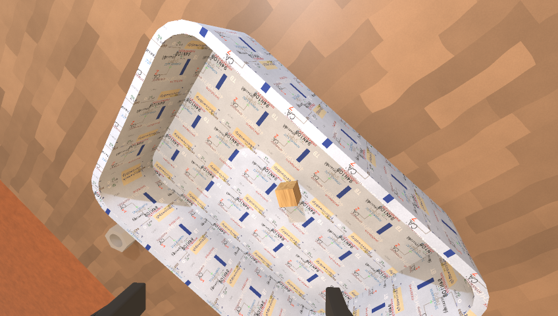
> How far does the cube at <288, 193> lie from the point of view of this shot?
0.24 m.
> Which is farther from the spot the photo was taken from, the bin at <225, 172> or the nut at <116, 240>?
The nut.
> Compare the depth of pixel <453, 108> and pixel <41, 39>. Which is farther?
Pixel <41, 39>.
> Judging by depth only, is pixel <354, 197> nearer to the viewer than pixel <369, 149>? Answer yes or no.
No.
